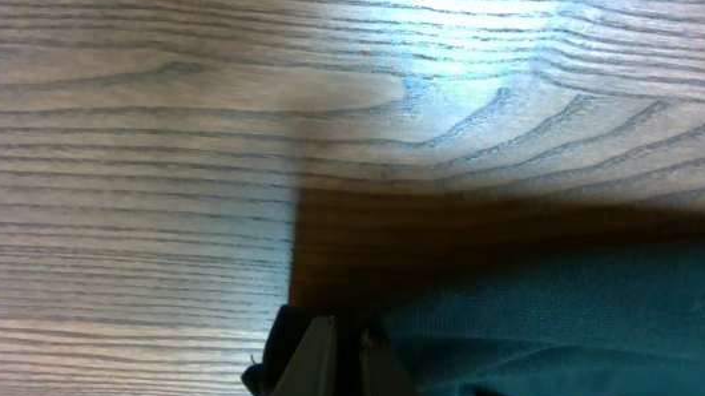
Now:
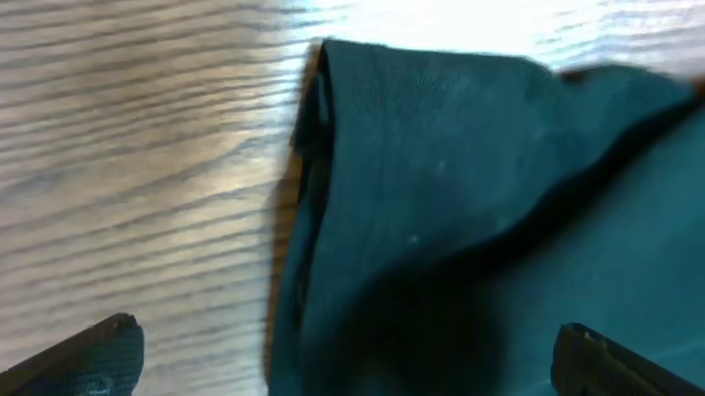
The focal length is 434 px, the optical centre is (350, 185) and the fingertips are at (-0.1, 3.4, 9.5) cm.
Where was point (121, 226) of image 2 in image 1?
[44, 113]
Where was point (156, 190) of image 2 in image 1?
[79, 88]
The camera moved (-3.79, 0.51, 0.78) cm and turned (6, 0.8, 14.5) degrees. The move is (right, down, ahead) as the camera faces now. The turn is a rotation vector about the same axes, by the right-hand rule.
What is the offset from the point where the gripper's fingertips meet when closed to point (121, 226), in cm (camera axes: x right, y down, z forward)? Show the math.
Same point in image 1: (44, 113)
Lens distortion: small
Corrected for the turn = (44, 113) rotated by (-6, -0.8, -14.5) degrees = (33, 238)
Shift in x = 33 − 121 = -88 px
Pixels from centre = 33 − 350 = -317 px
Depth = (focal length × move right − pixels from centre × move ahead) ÷ shift = (434 × (-3.79) − (-317) × 0.78) ÷ (-88) = (-1644.86 − (-247.26)) ÷ (-88) = -1397.6 ÷ (-88) = 15.9 cm
Right of the camera = (x − centre x) × depth ÷ focal length = (121 − 350) × 15.9 ÷ 434 = -8.4 cm
Down from the camera = (y − centre y) × depth ÷ focal length = (226 − 185) × 15.9 ÷ 434 = 1.5 cm
Offset = (right, down, depth) − fingertips = (-8.4, 1.5, 15.9) − (-0.1, 3.4, 9.5) = (-8.3, -1.9, 6.4) cm
If I closed now, would that point be between the fingertips? no
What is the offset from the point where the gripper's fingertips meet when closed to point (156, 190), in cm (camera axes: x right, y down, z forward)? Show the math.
Same point in image 1: (79, 88)
Lens distortion: small
Corrected for the turn = (79, 88) rotated by (-6, -0.8, -14.5) degrees = (63, 205)
Shift in x = 63 − 156 = -93 px
Pixels from centre = 63 − 350 = -287 px
Depth = (focal length × move right − pixels from centre × move ahead) ÷ shift = (434 × (-3.79) − (-287) × 0.78) ÷ (-93) = (-1644.86 − (-223.86)) ÷ (-93) = -1421 ÷ (-93) = 15.3 cm
Right of the camera = (x − centre x) × depth ÷ focal length = (156 − 350) × 15.3 ÷ 434 = -6.8 cm
Down from the camera = (y − centre y) × depth ÷ focal length = (190 − 185) × 15.3 ÷ 434 = 0.2 cm
Offset = (right, down, depth) − fingertips = (-6.8, 0.2, 15.3) − (-0.1, 3.4, 9.5) = (-6.7, -3.2, 5.8) cm
If I closed now, would that point be between the fingertips? no
